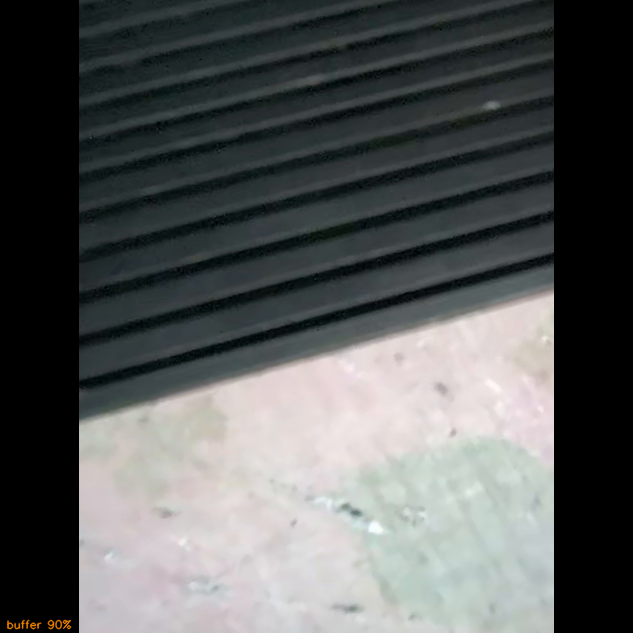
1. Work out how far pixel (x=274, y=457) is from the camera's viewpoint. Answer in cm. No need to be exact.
11
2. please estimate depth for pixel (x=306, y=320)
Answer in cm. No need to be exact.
7
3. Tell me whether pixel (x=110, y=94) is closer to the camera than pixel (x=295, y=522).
Yep.
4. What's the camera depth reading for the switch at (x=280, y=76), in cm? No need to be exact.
6
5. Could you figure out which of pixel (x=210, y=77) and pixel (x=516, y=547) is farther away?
pixel (x=516, y=547)
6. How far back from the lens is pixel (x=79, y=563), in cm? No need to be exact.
11
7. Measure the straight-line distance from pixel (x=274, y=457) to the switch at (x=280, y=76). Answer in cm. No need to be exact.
6
